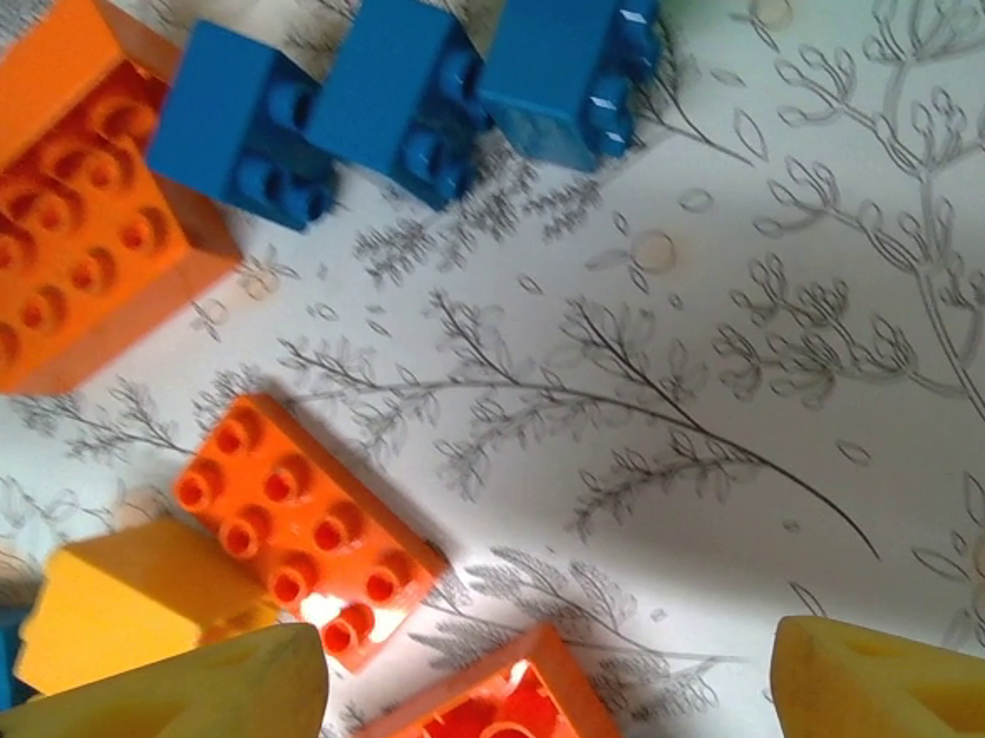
Which side of the small blue brick near <228, 141> is its far side from the gripper, left or right, as the camera sees it?
left
If the small blue brick near <228, 141> tows the small blue lego near <567, 59> behind it, which way is the pair heading in the image, left or right?
left
